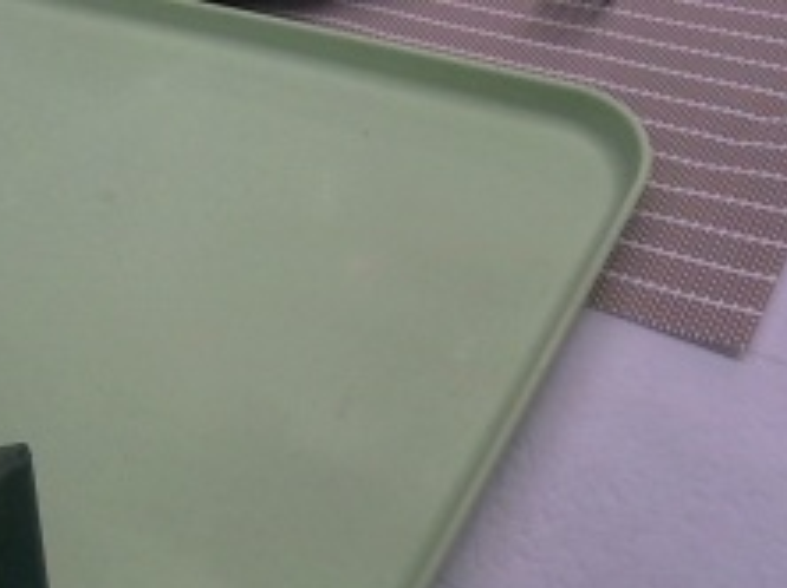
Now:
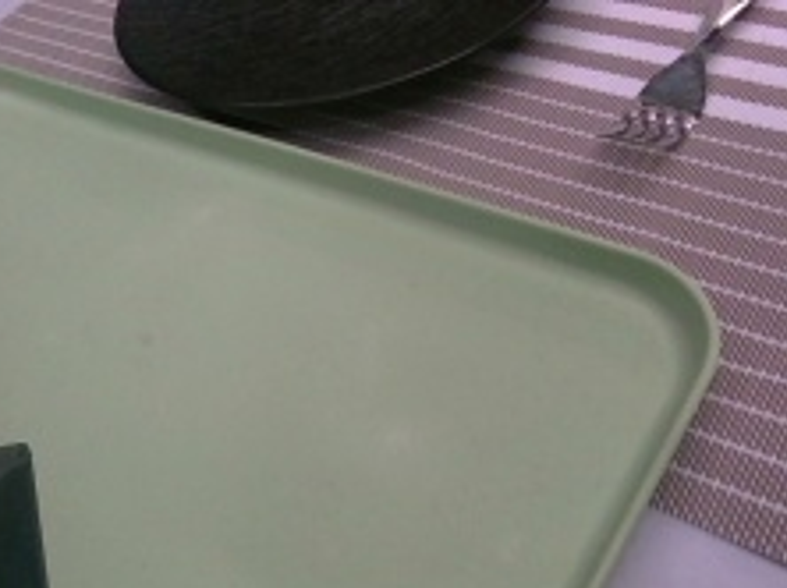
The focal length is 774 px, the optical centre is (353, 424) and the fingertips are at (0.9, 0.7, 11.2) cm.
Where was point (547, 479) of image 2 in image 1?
[494, 292]
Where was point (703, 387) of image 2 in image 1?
[633, 206]
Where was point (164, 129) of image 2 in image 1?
[112, 3]
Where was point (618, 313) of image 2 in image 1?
[559, 148]
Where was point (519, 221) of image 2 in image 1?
[464, 67]
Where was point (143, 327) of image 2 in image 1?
[105, 186]
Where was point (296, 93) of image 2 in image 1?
out of view
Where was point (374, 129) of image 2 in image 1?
out of view
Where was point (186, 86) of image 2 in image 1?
out of view
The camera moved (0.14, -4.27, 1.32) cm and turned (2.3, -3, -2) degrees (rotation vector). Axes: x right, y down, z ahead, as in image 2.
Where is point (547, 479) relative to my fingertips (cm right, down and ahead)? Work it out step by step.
Match in image 1: (494, 292)
Lens distortion: small
Without the rotation = (494, 292) rotated by (-2.3, 3, 2) degrees = (539, 328)
Disparity in y = 328 − 479 = -151 px
Pixels from centre = 328 − 424 = -96 px
Depth = (focal length × move down − pixels from centre × move ahead) ÷ disparity = (774 × (-4.27) − (-96) × 1.32) ÷ (-151) = (-3304.98 − (-126.72)) ÷ (-151) = -3178.26 ÷ (-151) = 21.0 cm
Right of the camera = (x − centre x) × depth ÷ focal length = (547 − 353) × 21.0 ÷ 774 = 5.3 cm
Down from the camera = (y − centre y) × depth ÷ focal length = (479 − 424) × 21.0 ÷ 774 = 1.5 cm
Offset = (right, down, depth) − fingertips = (5.3, 1.5, 21.0) − (0.9, 0.7, 11.2) = (4.4, 0.8, 9.8) cm
If I closed now, would that point be between the fingertips? no
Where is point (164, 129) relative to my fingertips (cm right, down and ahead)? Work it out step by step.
Match in image 1: (112, 3)
Lens distortion: small
Without the rotation = (112, 3) rotated by (-2.3, 3, 2) degrees = (174, 41)
Disparity in y = 41 − 129 = -88 px
Pixels from centre = 41 − 424 = -383 px
Depth = (focal length × move down − pixels from centre × move ahead) ÷ disparity = (774 × (-4.27) − (-383) × 1.32) ÷ (-88) = (-3304.98 − (-505.56)) ÷ (-88) = -2799.42 ÷ (-88) = 31.8 cm
Right of the camera = (x − centre x) × depth ÷ focal length = (164 − 353) × 31.8 ÷ 774 = -7.8 cm
Down from the camera = (y − centre y) × depth ÷ focal length = (129 − 424) × 31.8 ÷ 774 = -12.1 cm
Offset = (right, down, depth) − fingertips = (-7.8, -12.1, 31.8) − (0.9, 0.7, 11.2) = (-8.7, -12.8, 20.6) cm
If I closed now, would that point be between the fingertips? no
